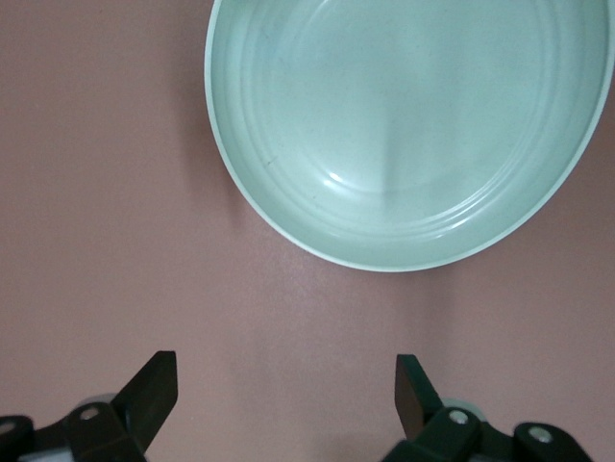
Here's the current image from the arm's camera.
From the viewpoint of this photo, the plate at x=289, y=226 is 8.6 in away.
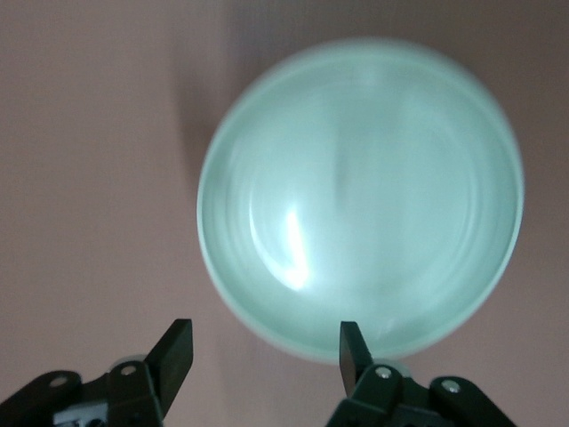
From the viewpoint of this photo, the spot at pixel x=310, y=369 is 10.8 in away.
